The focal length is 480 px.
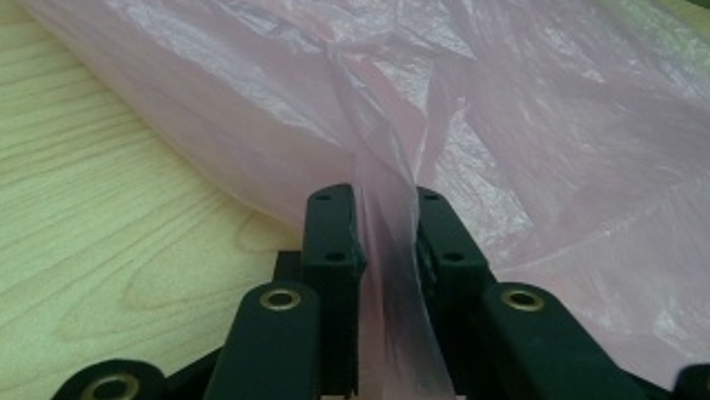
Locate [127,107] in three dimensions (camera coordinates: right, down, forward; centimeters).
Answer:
(-6.8, -2.7, 14.2)

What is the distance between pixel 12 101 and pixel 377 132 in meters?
0.110

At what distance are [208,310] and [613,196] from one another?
0.369 ft

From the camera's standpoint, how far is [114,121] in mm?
138

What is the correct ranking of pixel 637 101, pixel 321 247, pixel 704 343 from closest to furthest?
pixel 321 247, pixel 704 343, pixel 637 101

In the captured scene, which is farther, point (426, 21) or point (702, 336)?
point (426, 21)

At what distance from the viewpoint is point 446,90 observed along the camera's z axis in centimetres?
15.2

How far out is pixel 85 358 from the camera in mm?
103

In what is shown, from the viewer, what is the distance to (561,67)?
17.5cm

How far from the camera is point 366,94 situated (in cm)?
13.1

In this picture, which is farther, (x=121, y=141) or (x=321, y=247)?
(x=121, y=141)

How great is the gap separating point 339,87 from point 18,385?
104 mm

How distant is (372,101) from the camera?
0.129m

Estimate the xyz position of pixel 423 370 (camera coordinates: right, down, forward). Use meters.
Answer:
(0.012, 0.029, 0.081)

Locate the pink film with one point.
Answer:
(528, 121)

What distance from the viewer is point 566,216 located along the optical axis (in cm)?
12.6

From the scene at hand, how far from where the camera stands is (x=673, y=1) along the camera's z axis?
0.750 ft

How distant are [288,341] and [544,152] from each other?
109 mm
